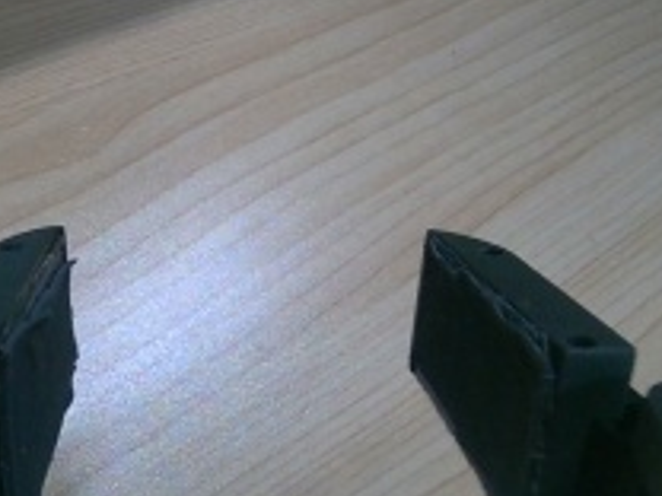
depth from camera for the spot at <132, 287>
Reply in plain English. It's roughly 15.1 centimeters from the lens.
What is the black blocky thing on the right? A gripper finger
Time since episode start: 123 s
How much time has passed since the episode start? 123 s
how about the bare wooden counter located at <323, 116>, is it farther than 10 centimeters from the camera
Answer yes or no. Yes.
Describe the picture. Two dark gripper fingers are held apart over a bare, light wood-grain surface with a bright patch of reflected light.
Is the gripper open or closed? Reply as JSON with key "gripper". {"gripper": "open"}
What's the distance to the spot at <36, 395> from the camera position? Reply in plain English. 8.3 centimeters, roughly.
